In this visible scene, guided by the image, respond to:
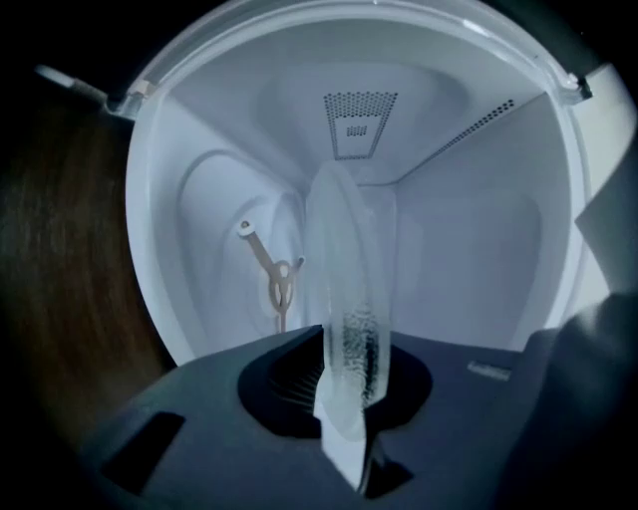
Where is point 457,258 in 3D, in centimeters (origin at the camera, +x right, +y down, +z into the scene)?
(14.7, 0.6, 13.3)

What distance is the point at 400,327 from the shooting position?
0.816 feet

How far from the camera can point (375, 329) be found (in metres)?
0.083

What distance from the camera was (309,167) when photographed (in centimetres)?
19.3

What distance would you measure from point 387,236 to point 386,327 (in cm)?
22.0

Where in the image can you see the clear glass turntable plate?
(349, 270)

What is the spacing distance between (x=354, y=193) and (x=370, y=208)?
0.041 metres

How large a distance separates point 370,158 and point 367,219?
112mm

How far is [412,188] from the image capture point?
20.5 centimetres

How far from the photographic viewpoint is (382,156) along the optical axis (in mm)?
173

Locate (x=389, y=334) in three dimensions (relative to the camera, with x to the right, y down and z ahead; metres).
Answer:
(0.039, 0.048, 0.078)

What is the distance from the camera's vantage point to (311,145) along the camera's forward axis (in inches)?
5.77

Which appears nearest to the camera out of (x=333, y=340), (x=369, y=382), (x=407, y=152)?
(x=369, y=382)

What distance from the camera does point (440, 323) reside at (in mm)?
153

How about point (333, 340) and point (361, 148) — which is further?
point (361, 148)

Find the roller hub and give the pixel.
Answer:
(276,284)

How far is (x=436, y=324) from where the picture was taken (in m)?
0.160

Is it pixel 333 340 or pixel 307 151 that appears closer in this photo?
pixel 333 340

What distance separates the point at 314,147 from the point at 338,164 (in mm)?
69
